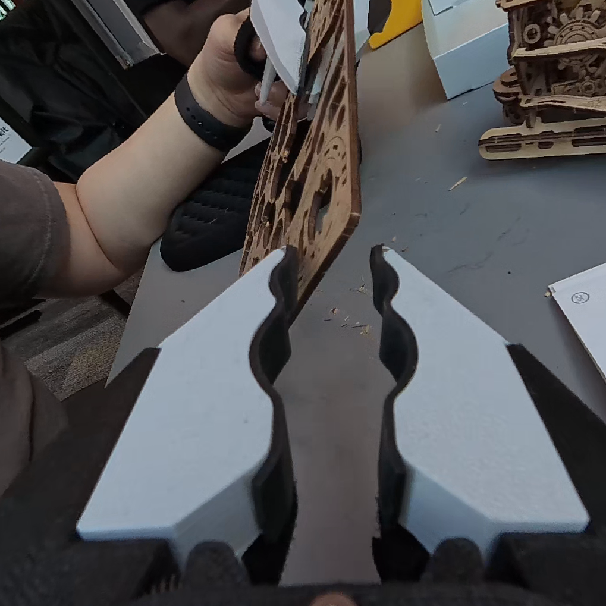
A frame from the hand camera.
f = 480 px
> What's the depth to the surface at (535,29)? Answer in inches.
about 8.8 inches
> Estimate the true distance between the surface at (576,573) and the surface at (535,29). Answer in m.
about 0.251 metres
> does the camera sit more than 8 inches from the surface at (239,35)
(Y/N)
Y
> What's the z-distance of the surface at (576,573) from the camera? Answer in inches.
about 2.2 inches
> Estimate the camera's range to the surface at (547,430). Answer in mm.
about 74 millimetres
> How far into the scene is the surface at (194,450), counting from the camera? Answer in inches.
about 3.0 inches
